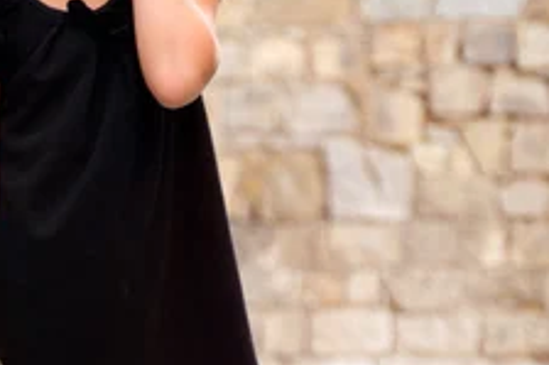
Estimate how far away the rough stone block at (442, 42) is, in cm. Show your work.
Opposite edges: (440, 21), (440, 66)
True span ≈ 23.7 cm
Apparent span = 66 - 21 = 45 px
Focal length ≈ 2790 px
Depth = focal length * true span / apparent span = 2790 * 23.7 / 45 = 1469.4 cm
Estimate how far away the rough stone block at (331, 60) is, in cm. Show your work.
Opposite edges: (334, 33), (334, 81)
True span ≈ 25.3 cm
Apparent span = 81 - 33 = 48 px
Depth = focal length * true span / apparent span = 2790 * 25.3 / 48 = 1470.6 cm
